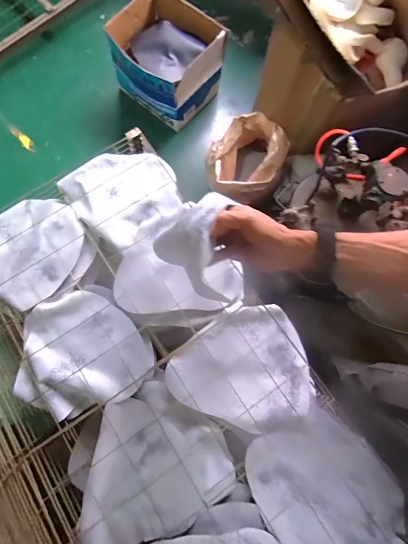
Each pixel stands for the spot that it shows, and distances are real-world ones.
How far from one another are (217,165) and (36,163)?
103.2 centimetres

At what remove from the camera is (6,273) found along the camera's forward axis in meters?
0.752

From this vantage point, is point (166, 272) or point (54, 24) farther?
point (54, 24)

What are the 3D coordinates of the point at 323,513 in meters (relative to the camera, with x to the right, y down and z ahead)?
(0.264, 0.546, 0.763)

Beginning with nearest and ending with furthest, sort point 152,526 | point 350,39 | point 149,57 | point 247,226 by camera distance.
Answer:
1. point 247,226
2. point 152,526
3. point 350,39
4. point 149,57

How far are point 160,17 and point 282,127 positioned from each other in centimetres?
84.8

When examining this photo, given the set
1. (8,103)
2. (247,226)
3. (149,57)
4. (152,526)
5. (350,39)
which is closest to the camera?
(247,226)

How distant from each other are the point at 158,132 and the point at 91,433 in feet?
4.901

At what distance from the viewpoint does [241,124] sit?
46.77 inches

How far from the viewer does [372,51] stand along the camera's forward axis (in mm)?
1084

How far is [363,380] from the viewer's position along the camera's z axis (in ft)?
2.603

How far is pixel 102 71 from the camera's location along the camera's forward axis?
155.0 cm

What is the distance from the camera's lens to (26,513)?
59.9 cm

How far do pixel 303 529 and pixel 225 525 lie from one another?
17.6cm

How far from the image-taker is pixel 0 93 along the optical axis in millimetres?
1452

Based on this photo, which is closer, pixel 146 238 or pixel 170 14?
pixel 146 238

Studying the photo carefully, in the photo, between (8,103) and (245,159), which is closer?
(245,159)

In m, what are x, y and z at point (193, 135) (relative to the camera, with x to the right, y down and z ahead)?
(-0.073, -0.803, 1.683)

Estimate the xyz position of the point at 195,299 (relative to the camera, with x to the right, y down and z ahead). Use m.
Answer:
(-0.029, 0.067, 0.804)

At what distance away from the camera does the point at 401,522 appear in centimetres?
75.9

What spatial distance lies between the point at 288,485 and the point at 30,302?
792 millimetres

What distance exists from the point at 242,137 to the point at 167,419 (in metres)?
1.103

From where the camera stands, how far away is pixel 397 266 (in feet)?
1.257
